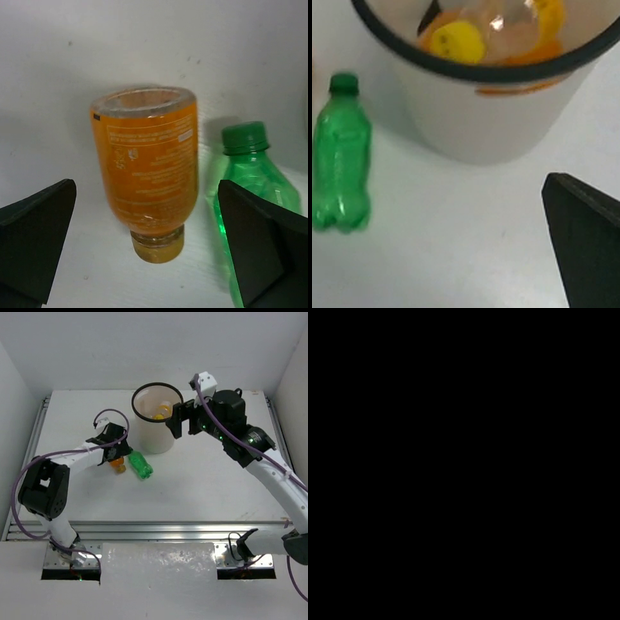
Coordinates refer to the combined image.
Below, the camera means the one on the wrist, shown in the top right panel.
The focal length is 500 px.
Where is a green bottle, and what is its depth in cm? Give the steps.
Pixel: (339, 167)
Edge pixels: (338, 228), (340, 72)
Size in the image = √((340 - 338)² + (228 - 72)²) = 156 px
True size ≈ 15.7 cm
Depth = focal length × true size / size in the image = 500 × 15.7 / 156 = 50.3 cm
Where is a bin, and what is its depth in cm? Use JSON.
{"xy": [493, 123], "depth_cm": 36.1}
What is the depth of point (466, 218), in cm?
48.3
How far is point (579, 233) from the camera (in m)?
0.119
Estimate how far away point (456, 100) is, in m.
0.323
